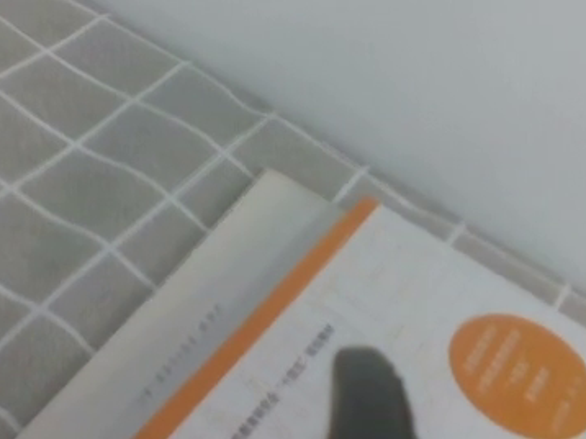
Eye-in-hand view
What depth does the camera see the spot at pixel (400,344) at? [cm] 10.1 centimeters
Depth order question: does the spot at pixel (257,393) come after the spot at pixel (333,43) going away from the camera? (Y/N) N
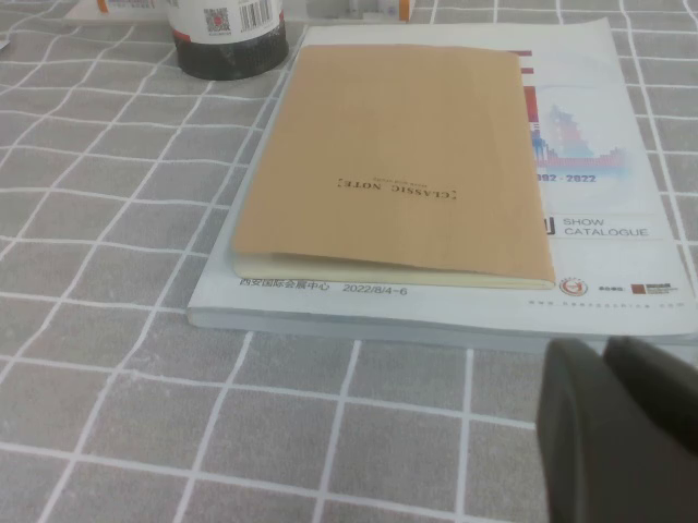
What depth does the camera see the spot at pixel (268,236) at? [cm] 29.7 centimeters
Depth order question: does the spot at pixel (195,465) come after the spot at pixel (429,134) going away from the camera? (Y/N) N
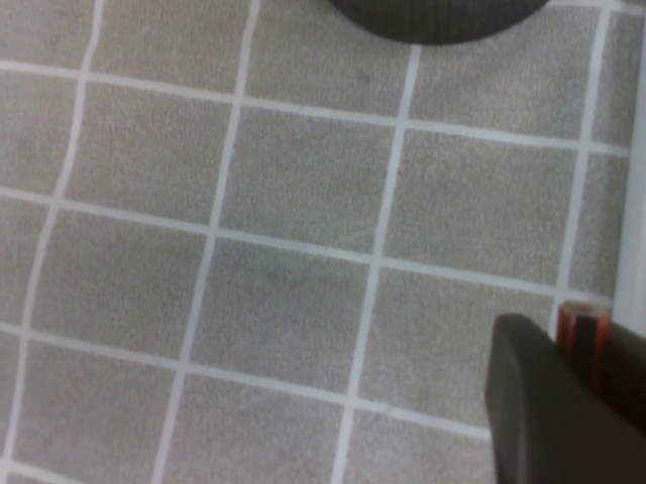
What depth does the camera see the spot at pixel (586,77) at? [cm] 16.9 centimeters
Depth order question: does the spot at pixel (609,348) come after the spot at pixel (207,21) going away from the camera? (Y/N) N
